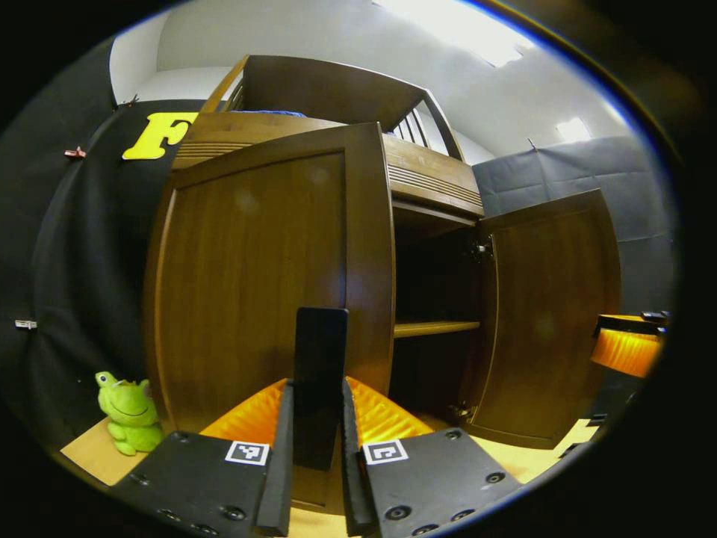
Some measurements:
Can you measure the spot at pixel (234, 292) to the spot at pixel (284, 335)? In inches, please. 2.4 inches
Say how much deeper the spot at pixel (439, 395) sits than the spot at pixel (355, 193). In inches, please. 12.3 inches
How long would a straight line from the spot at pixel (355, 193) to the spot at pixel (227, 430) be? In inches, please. 7.1 inches
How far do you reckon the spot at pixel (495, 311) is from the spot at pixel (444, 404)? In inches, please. 11.0 inches
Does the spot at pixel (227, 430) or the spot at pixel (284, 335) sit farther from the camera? The spot at pixel (284, 335)
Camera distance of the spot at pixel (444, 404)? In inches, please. 18.1 inches
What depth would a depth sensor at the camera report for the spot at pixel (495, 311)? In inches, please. 15.5 inches
